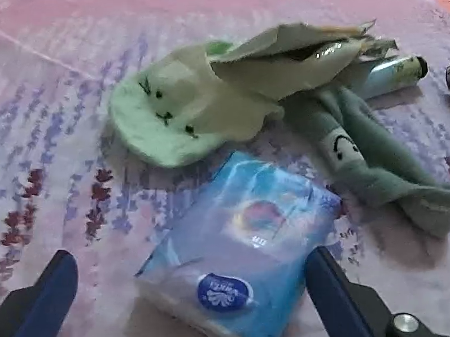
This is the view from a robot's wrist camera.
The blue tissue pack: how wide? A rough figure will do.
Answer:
I'd estimate 50 millimeters.
